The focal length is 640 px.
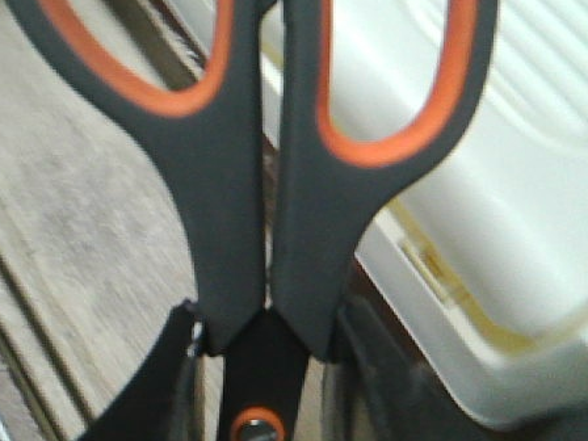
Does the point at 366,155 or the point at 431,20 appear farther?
the point at 431,20

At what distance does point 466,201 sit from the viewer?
18.1cm

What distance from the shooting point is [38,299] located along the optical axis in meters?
0.289

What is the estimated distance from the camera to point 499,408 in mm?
215

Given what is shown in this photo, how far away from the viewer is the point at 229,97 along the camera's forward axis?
99 mm

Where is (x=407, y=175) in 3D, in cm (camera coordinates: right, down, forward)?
(1.9, -0.7, 10.6)

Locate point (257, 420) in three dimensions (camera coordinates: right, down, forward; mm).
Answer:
(-7, 36, 118)

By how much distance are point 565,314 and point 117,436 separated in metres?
0.133

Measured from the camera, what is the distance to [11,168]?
308 mm

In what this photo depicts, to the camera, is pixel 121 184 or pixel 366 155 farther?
pixel 121 184

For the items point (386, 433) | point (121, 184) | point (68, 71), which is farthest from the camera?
point (121, 184)

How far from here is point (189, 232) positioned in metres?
0.106

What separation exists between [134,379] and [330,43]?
0.057 meters

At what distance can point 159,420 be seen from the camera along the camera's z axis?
0.256 ft

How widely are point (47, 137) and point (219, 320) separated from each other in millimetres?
246

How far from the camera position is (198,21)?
24.7cm

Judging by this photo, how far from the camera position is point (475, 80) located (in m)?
0.103

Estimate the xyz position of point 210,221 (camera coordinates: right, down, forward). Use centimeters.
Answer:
(-1.4, 0.0, 10.5)

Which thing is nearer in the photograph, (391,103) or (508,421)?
(391,103)

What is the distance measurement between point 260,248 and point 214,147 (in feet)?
0.063

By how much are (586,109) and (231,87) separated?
0.450 ft

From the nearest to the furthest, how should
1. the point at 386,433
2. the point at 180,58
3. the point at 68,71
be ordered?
the point at 386,433 → the point at 68,71 → the point at 180,58
